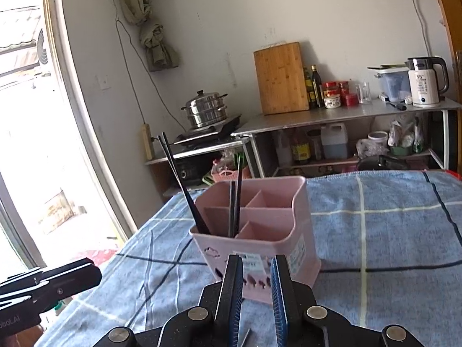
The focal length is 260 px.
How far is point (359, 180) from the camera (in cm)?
53.8
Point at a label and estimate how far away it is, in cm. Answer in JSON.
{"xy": [297, 256], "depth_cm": 28.8}
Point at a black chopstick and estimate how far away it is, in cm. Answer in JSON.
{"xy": [198, 220], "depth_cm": 34.7}
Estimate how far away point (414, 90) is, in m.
0.942
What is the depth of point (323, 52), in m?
1.338
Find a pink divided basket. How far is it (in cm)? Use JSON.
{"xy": [276, 220], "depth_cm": 30.8}
